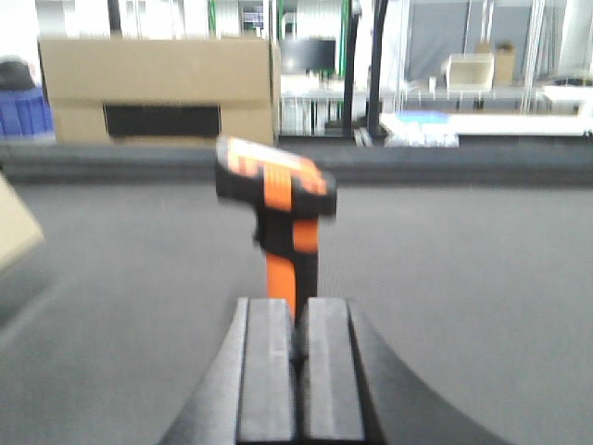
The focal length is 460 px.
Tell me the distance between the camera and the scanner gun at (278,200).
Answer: 343 millimetres
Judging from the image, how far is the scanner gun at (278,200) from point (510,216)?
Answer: 565 millimetres
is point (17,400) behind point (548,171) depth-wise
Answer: no
